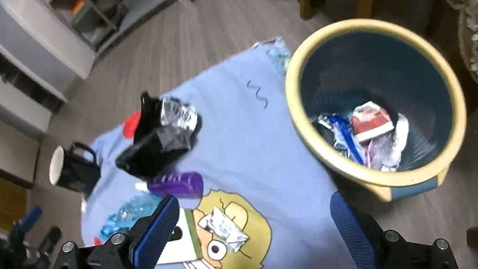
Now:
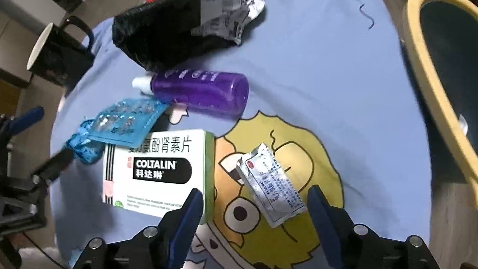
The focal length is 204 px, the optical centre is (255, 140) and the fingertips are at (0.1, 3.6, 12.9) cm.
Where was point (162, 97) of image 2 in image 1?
[156, 193]
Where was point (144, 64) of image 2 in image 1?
[139, 177]
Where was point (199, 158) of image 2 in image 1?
[185, 224]
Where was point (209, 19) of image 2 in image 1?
[167, 142]
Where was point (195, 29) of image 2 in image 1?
[161, 150]
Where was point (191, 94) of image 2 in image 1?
[171, 189]
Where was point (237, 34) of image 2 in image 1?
[187, 143]
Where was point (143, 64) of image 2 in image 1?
[139, 177]
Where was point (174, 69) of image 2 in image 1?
[157, 176]
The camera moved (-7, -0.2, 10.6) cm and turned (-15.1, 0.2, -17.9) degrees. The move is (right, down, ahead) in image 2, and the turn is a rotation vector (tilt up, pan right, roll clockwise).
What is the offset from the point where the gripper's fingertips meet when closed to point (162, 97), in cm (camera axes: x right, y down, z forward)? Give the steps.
In image 1: (156, 193)
Lens distortion: too large to triangulate
Depth by eye ≈ 16.6 cm
Right of the camera ≈ -8.3 cm
Down from the camera ≈ -3.9 cm
Offset = (right, down, depth) − fingertips = (-8.3, -3.9, 16.6) − (0.1, 3.6, 12.9) = (-8.4, -7.5, 3.7) cm
If I closed now, would that point be between the fingertips? no
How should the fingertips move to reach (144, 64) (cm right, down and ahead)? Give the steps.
In image 1: (139, 177)
Lens distortion: too large to triangulate
Depth by eye ≈ 14.7 cm
Right of the camera ≈ -9.6 cm
Down from the camera ≈ -6.5 cm
Offset = (right, down, depth) − fingertips = (-9.6, -6.5, 14.7) − (0.1, 3.6, 12.9) = (-9.7, -10.1, 1.8) cm
If I closed now, would that point be between the fingertips? no
